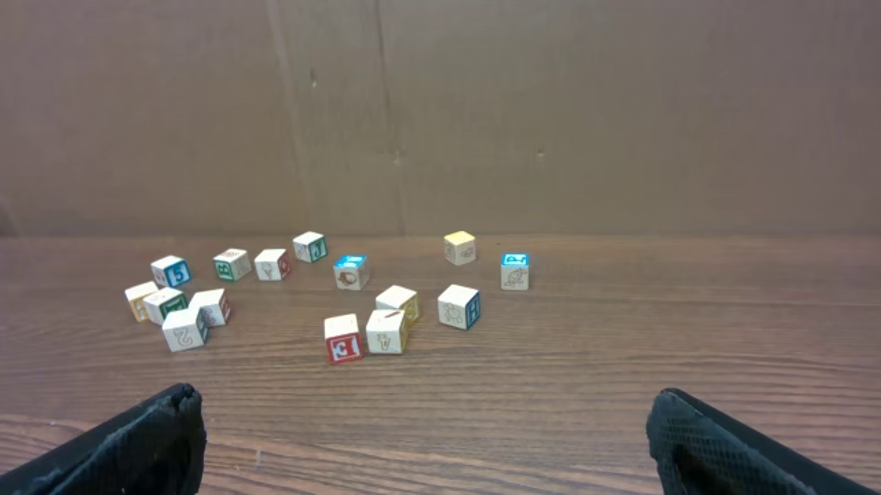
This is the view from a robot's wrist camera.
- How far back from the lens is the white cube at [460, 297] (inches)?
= 17
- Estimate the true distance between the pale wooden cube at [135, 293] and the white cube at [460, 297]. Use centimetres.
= 36
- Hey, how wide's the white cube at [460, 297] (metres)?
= 0.04
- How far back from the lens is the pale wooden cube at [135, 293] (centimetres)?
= 49
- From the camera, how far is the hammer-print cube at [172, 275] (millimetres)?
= 544
